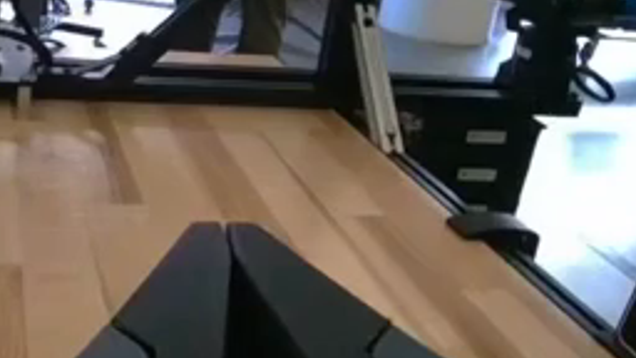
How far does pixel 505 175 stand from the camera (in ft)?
3.08

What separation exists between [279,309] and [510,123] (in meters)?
0.86

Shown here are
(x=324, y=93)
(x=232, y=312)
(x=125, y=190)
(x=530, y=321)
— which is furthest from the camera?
(x=324, y=93)

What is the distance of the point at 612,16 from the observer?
2.981ft

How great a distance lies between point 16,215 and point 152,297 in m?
0.48

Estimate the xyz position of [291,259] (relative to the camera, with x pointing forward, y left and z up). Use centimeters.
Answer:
(9.4, 0.3, -0.9)

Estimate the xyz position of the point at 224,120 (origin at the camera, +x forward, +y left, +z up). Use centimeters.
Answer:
(76.9, 9.0, 5.6)

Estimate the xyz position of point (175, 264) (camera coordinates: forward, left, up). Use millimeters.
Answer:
(91, 16, -10)

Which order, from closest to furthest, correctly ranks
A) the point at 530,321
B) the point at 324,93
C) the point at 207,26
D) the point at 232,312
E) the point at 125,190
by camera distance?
the point at 232,312 → the point at 530,321 → the point at 125,190 → the point at 207,26 → the point at 324,93

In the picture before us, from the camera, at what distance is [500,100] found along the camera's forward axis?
2.972 feet

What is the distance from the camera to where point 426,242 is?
597 millimetres

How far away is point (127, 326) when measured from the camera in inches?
2.88

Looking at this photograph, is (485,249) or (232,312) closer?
(232,312)

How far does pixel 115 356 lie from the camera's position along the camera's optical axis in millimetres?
68

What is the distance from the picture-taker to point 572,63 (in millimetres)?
933

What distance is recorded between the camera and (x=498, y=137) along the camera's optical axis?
91.9cm

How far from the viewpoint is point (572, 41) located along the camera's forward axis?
3.027 feet

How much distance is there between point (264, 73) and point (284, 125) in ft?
0.33

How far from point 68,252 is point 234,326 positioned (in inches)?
16.88

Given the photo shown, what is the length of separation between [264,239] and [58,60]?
0.74 meters

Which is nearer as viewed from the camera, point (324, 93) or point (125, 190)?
point (125, 190)

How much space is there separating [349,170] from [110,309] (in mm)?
302
